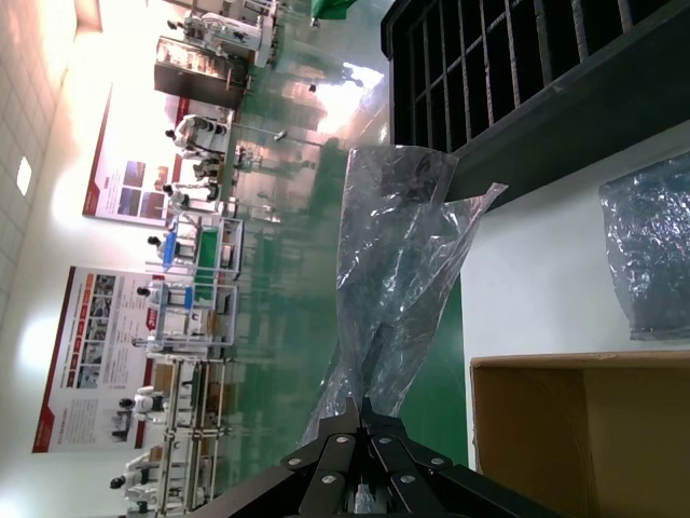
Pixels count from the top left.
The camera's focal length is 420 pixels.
Which is closest to the camera between point 96,344 and the open brown box seen at 582,433?
Answer: the open brown box seen at 582,433
What's the camera's distance to point 79,33? No need to be exact.
Answer: roughly 23 feet
How long would a straight line from point 645,117 to the open brown box seen at 582,433 be? No need to be exact.
Answer: roughly 1 foot
How far off is point 25,409 from whoever took this picture? No need to be exact.
Answer: roughly 20 feet
Give me the depth of point 43,206. No need to be exact.
Answer: roughly 21 feet
how about point 159,127, is it farther than 10 feet from the camera
Yes or no?
Answer: yes
Could you check which is nearer to the camera, point 645,117 or point 25,24?
Answer: point 645,117
Judging from the image, how far is point 159,127 from point 25,24? No need to be exact.
Answer: roughly 7 feet
